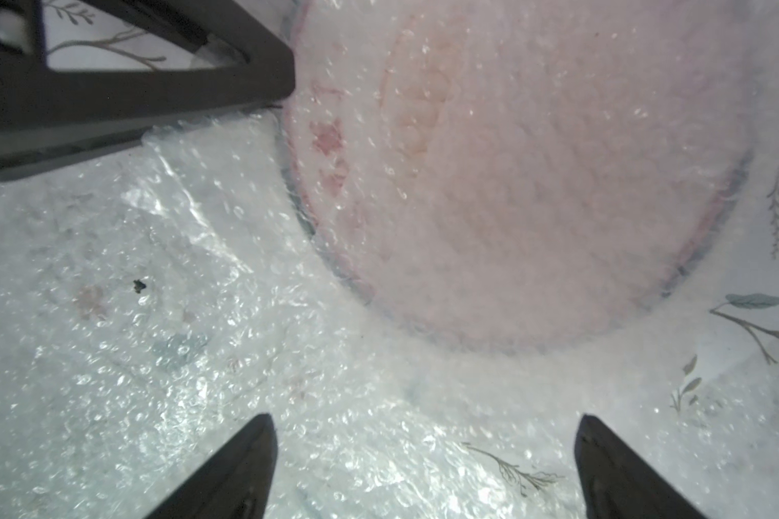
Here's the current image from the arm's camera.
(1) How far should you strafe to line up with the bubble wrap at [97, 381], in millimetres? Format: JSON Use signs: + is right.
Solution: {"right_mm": -166}
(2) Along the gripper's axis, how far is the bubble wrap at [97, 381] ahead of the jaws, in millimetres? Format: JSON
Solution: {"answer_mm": 61}
